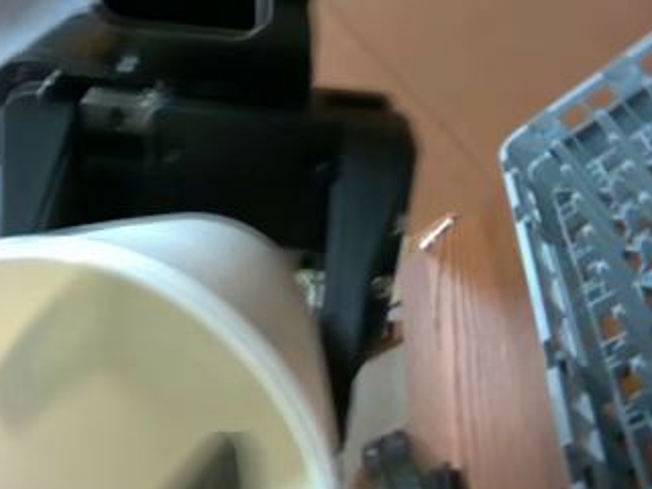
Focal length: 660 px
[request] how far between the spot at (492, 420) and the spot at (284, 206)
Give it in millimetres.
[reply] 521 millimetres.
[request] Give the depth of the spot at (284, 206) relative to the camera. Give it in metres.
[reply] 0.188 metres.
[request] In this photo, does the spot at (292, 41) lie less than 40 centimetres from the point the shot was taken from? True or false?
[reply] True.
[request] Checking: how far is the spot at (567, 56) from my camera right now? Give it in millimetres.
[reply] 809 millimetres.
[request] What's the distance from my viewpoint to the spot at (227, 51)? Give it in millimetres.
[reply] 175 millimetres.
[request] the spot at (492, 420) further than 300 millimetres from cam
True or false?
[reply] True.
